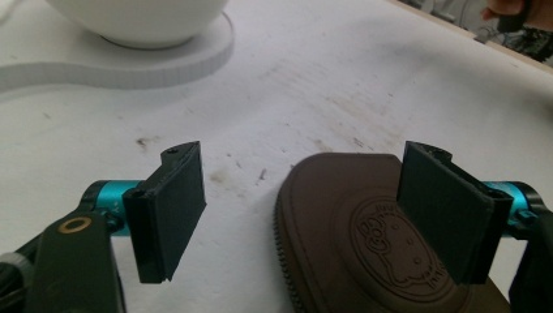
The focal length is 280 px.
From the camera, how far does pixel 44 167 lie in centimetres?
14.6

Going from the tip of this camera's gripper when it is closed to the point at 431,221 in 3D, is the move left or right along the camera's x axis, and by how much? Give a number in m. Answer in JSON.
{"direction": "right", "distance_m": 0.038}

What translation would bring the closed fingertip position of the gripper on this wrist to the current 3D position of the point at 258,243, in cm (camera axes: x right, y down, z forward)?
(-1.9, 3.6, 2.9)

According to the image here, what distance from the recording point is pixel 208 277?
12.7cm

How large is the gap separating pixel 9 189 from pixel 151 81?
0.340ft

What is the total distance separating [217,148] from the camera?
17.9cm

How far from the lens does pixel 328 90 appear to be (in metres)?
0.251

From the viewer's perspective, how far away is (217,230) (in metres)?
0.142

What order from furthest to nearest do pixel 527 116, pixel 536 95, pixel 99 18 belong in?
pixel 536 95, pixel 527 116, pixel 99 18

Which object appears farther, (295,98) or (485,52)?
(485,52)

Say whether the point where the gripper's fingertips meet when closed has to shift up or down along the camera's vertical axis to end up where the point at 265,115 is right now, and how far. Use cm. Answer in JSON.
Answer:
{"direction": "up", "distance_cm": 3.8}

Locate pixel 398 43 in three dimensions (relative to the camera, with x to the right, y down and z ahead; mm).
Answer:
(157, -146, 363)

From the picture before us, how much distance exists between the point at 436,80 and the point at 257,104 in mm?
220

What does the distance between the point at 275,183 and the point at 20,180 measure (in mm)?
130

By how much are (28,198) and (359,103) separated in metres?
0.232

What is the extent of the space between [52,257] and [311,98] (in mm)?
209

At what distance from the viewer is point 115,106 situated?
0.609 feet

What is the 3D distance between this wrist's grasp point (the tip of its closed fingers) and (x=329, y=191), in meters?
0.044

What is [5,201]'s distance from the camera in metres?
0.131

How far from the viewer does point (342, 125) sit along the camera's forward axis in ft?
0.726

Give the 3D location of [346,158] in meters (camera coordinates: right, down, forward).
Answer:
(0.042, 0.001, 0.173)

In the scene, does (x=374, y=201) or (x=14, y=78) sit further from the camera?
(x=14, y=78)

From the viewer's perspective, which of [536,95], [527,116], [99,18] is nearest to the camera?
[99,18]

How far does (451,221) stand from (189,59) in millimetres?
203

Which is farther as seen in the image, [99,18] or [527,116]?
[527,116]

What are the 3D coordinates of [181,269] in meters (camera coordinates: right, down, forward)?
(-0.042, 0.051, 0.126)

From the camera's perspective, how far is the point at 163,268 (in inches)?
2.81
